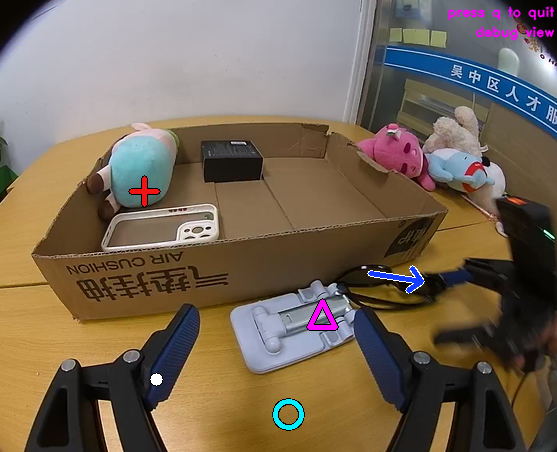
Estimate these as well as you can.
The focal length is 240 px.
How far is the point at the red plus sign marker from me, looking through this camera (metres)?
0.273 m
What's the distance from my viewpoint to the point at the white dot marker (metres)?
0.057 m
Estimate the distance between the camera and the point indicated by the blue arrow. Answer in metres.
0.229 m
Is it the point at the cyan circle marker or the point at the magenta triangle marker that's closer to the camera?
The point at the cyan circle marker
